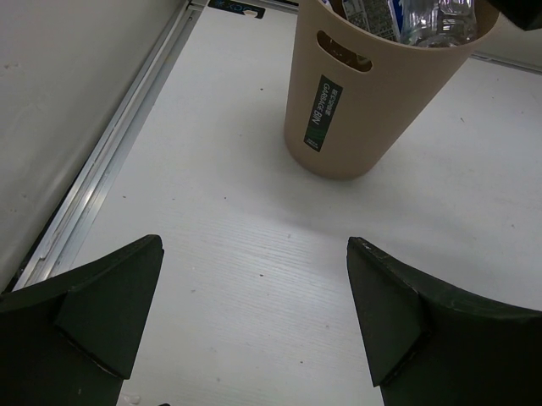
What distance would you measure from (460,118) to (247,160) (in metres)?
0.38

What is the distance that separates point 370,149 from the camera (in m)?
0.42

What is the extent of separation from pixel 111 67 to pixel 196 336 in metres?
0.44

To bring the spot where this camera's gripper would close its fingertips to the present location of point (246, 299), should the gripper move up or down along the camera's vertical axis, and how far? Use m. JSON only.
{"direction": "down", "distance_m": 0.098}

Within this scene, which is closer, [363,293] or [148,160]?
[363,293]

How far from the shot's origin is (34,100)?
0.40 metres

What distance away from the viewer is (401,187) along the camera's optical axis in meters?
0.50

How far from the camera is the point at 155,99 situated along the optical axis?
54.7 centimetres

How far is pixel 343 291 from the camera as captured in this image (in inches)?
16.66

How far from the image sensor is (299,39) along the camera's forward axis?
332 mm

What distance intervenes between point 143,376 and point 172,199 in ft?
0.72

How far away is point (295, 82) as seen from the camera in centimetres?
38.3

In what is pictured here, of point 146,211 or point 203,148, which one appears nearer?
point 146,211

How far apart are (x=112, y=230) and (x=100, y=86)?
0.24 m

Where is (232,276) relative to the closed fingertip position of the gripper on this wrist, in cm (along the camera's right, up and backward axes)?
(-3.5, -7.2, -27.1)

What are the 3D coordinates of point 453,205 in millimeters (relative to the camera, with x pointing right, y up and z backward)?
(282, 2, -492)

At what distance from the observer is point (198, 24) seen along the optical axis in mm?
619

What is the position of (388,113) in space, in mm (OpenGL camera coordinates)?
(132, 98, -352)

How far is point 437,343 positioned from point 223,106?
1.687ft

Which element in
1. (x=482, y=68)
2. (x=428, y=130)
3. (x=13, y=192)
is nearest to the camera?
(x=13, y=192)

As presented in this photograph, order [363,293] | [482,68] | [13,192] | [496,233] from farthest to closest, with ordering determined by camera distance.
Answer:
[482,68] > [496,233] > [13,192] > [363,293]

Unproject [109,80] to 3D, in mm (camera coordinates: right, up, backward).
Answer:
(-251, 204, -535)

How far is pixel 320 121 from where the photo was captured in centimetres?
39.0

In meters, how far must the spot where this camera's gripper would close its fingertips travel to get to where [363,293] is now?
0.05

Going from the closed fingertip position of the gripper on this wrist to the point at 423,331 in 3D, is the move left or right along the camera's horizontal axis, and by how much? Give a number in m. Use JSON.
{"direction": "right", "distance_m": 0.042}

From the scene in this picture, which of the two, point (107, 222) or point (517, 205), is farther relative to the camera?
point (517, 205)

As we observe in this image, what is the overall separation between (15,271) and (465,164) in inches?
26.56
